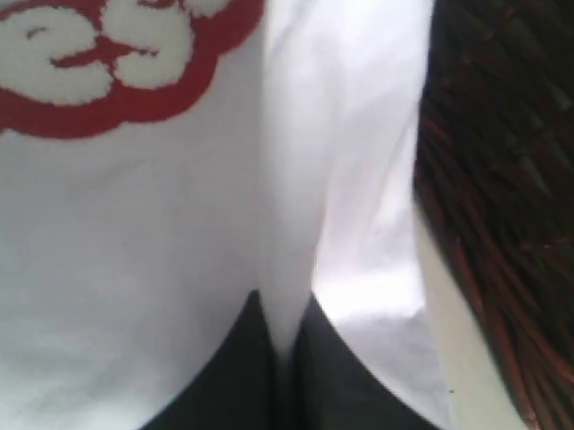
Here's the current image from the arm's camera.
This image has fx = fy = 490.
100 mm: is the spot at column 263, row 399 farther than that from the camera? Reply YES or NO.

NO

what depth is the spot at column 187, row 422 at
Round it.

It's roughly 7 cm from the lens.

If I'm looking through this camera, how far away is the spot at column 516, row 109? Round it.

Estimated at 19 cm.

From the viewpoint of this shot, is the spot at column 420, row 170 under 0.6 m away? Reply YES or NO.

YES

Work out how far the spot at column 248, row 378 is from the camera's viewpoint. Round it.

Roughly 8 cm from the viewpoint.

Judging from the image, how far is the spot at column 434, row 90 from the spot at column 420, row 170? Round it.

They're about 4 cm apart.

